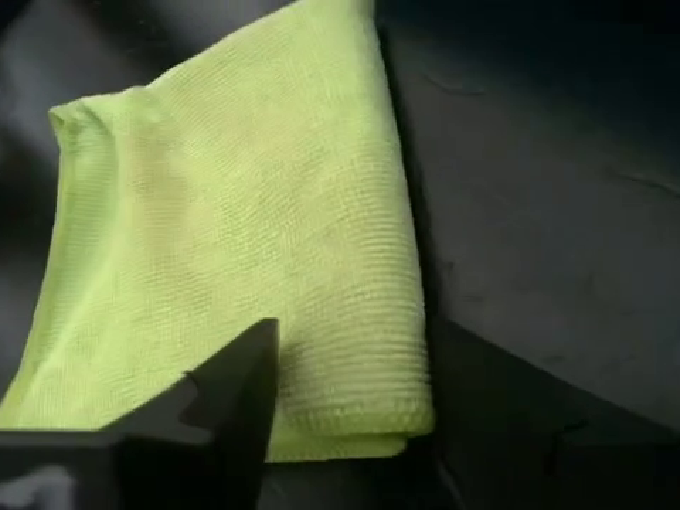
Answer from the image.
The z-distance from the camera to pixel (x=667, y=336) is 3.4 inches.
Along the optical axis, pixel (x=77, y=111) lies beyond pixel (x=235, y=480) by 5.3 inches.
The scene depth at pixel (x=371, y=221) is 4.7 inches.
